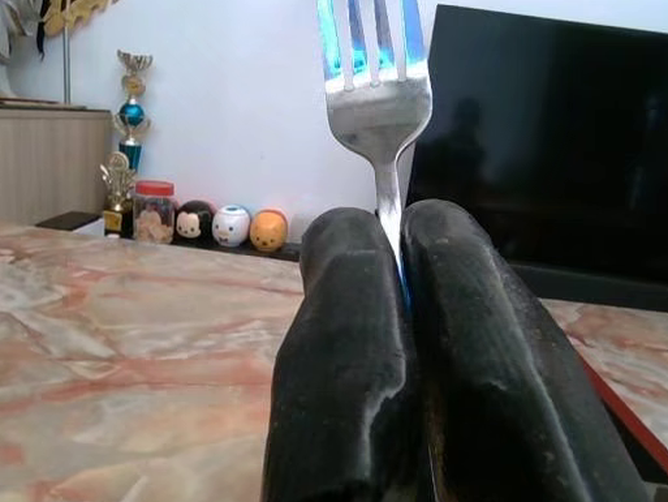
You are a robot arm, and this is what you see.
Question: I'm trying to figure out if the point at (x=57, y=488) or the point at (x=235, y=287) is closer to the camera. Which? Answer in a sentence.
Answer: The nearer one is the point at (x=57, y=488).

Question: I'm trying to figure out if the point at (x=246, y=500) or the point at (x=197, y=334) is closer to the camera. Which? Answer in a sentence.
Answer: The nearer one is the point at (x=246, y=500).

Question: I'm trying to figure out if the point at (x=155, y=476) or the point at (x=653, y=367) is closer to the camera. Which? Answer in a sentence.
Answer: The nearer one is the point at (x=155, y=476).

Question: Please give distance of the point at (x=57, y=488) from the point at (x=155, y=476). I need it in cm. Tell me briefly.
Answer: Just about 5.4 centimeters.

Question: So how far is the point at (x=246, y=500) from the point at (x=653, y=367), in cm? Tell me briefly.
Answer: roughly 51.9 centimeters

